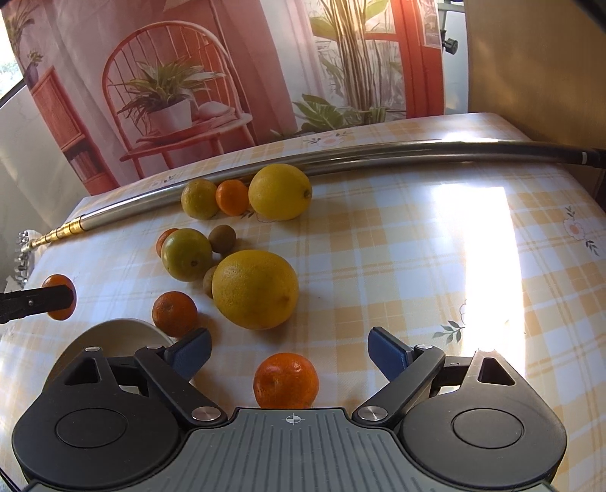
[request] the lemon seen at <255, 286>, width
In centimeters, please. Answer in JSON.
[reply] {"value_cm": 6.7}
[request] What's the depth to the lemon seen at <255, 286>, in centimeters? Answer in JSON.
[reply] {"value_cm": 19.9}
